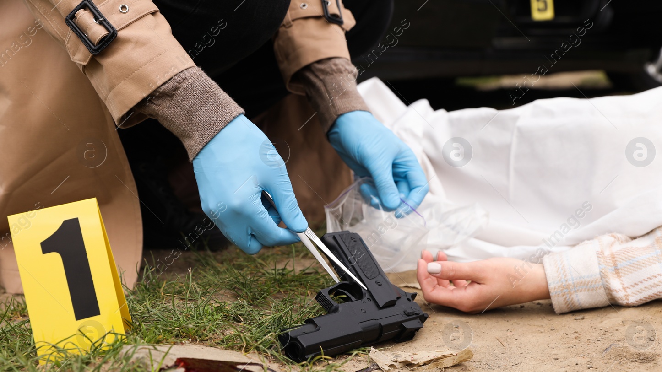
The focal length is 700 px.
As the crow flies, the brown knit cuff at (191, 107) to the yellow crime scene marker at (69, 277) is 0.224 m.
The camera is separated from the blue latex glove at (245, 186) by 0.779 m.
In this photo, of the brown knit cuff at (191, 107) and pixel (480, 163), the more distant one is pixel (480, 163).
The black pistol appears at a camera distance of 0.764 m.
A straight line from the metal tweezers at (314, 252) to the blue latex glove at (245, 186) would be 0.111 m long.
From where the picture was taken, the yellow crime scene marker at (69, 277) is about 0.716 m away.
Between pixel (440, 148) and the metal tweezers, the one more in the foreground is the metal tweezers.
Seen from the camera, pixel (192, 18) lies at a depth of 0.887 m.
